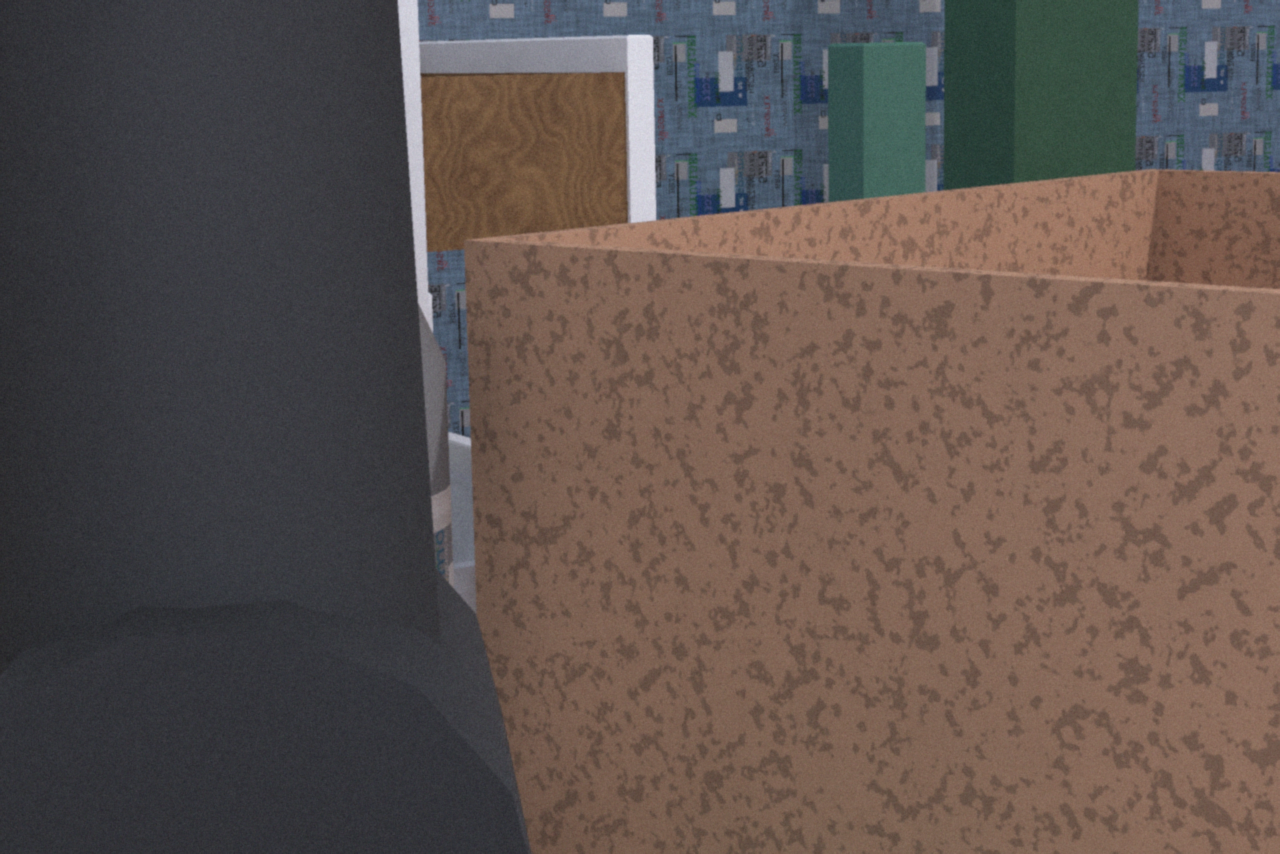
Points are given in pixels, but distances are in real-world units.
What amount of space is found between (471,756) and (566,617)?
0.28 meters

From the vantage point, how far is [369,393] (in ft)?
1.22

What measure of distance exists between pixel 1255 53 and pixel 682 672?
402.3 centimetres

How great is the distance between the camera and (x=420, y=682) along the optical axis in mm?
354

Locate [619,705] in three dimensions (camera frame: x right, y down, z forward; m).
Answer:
(-0.006, 0.080, 0.622)

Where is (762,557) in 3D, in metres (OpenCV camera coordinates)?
(0.033, 0.035, 0.576)

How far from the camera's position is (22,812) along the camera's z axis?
344mm

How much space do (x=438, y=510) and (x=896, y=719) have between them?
15.0 centimetres

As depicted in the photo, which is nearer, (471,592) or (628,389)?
(628,389)

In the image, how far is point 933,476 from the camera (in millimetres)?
534

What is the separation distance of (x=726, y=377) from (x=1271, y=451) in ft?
0.52

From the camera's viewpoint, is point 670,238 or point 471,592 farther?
point 471,592

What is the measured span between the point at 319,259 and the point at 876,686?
0.24 m

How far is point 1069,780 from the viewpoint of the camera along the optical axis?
51.9 centimetres

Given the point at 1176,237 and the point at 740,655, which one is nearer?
the point at 740,655

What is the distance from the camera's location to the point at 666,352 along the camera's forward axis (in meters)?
0.59

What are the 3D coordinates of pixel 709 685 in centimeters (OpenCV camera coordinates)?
(1.9, 7.2, 59.6)

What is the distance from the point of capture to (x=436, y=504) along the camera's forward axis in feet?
2.03

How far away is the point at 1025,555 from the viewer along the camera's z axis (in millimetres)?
518

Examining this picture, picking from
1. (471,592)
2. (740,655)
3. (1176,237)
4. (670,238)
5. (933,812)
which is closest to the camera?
(933,812)

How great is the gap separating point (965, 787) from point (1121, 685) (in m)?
0.06

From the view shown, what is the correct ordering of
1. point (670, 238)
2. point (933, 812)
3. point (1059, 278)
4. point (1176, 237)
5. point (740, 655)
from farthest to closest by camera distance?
point (1176, 237) > point (670, 238) > point (740, 655) > point (933, 812) > point (1059, 278)

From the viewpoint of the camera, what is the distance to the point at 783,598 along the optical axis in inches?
22.56
